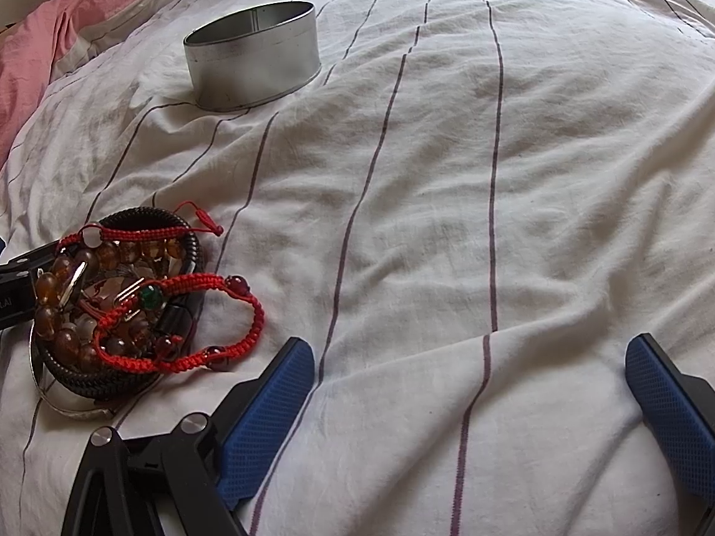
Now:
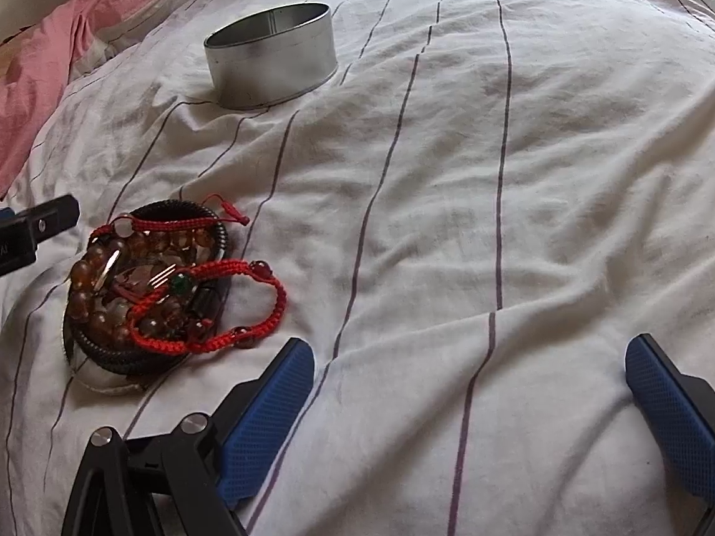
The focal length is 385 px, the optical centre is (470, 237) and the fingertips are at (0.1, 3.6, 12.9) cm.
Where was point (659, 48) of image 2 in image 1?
[653, 53]
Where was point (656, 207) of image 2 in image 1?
[657, 218]
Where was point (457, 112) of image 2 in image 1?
[445, 115]
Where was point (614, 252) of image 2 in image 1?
[616, 267]
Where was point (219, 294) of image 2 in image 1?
[191, 312]
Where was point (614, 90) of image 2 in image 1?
[609, 95]
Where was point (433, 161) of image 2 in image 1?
[421, 168]
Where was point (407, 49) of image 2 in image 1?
[393, 50]
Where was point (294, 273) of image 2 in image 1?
[271, 289]
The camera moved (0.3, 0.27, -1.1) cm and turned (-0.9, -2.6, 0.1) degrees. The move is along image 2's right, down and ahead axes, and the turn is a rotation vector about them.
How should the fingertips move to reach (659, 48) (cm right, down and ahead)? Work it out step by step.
Match in image 1: (653, 53)
Lens distortion: too large to triangulate
Depth ≈ 24.5 cm
Right of the camera ≈ 14.6 cm
Down from the camera ≈ -14.6 cm
From the fingertips = (right, down, depth) − fingertips = (14.6, -14.6, 24.5) − (0.1, 3.6, 12.9) = (14.5, -18.2, 11.6) cm
If I closed now, would that point be between the fingertips? no
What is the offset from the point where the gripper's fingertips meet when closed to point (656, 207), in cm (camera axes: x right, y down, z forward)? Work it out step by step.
Match in image 1: (657, 218)
Lens distortion: noticeable, but triangulation still works here
Corrected for the turn = (657, 218) rotated by (0.9, 2.6, -0.1) degrees = (679, 211)
Shift in x = 679 − 656 = 23 px
Pixels from centre = 679 − 470 = 209 px
Depth = (focal length × move right − pixels from centre × move ahead) / shift = (385 × 0.3 − 209 × (-1.1)) / 23 = (115.5 − (-229.9)) / 23 = 345.4 / 23 = 15.0 cm
Right of the camera ≈ 7.9 cm
Down from the camera ≈ -1.3 cm
From the fingertips = (right, down, depth) − fingertips = (7.9, -1.3, 15.0) − (0.1, 3.6, 12.9) = (7.8, -4.9, 2.1) cm
If I closed now, would that point be between the fingertips? no
